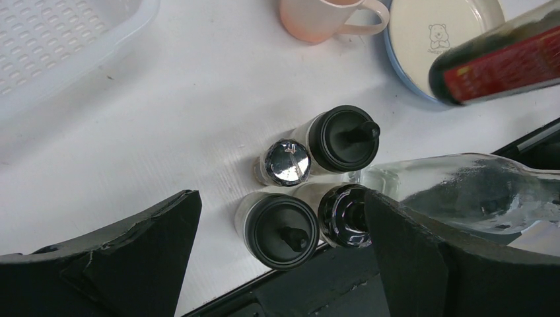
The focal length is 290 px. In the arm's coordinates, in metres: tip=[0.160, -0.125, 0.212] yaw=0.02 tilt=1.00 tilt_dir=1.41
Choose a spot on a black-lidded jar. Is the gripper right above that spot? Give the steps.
Black-lidded jar: pixel (277, 224)
Going straight down, the gripper lands at: (237, 193)
Gap right in the picture ≈ 0.020 m
Gap up in the picture ≈ -0.024 m
Picture right, in the arm's axes = (cos(yaw), sin(yaw)) = (cos(0.02), sin(0.02)) = (1.000, 0.020)
Picture up, in the arm's axes = (-sin(yaw), cos(yaw)) = (-0.020, 1.000)
Move = gap right × picture right + gap up × picture up = 0.020 × (1.000, 0.020) + (-0.024) × (-0.020, 1.000) = (0.020, -0.024) m
New position = tip + move = (0.160, -0.125) + (0.020, -0.024) = (0.180, -0.149) m
Length of the move = √(0.020² + (-0.024)²) = 0.031 m
Lined up (within 0.02 m)? 0.031 ≥ 0.02, so no
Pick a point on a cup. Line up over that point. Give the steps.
Cup: pixel (314, 19)
Going straight down, the gripper lands at: (237, 193)
Gap right in the picture ≈ 0.074 m
Gap up in the picture ≈ 0.195 m
Picture right, in the arm's axes = (cos(yaw), sin(yaw)) = (cos(0.02), sin(0.02)) = (1.000, 0.020)
Picture up, in the arm's axes = (-sin(yaw), cos(yaw)) = (-0.020, 1.000)
Move = gap right × picture right + gap up × picture up = 0.074 × (1.000, 0.020) + 0.195 × (-0.020, 1.000) = (0.070, 0.196) m
New position = tip + move = (0.160, -0.125) + (0.070, 0.196) = (0.230, 0.071) m
Length of the move = √(0.070² + 0.196²) = 0.208 m
Lined up before moving (within 0.02 m)? 0.208 ≥ 0.02, so no
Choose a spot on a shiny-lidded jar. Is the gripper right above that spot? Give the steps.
Shiny-lidded jar: pixel (335, 201)
Going straight down, the gripper lands at: (237, 193)
Gap right in the picture ≈ 0.071 m
Gap up in the picture ≈ -0.005 m
Picture right, in the arm's axes = (cos(yaw), sin(yaw)) = (cos(0.02), sin(0.02)) = (1.000, 0.020)
Picture up, in the arm's axes = (-sin(yaw), cos(yaw)) = (-0.020, 1.000)
Move = gap right × picture right + gap up × picture up = 0.071 × (1.000, 0.020) + (-0.005) × (-0.020, 1.000) = (0.071, -0.004) m
New position = tip + move = (0.160, -0.125) + (0.071, -0.004) = (0.231, -0.129) m
Length of the move = √(0.071² + (-0.004)²) = 0.071 m
Lined up (within 0.02 m)? 0.071 ≥ 0.02, so no
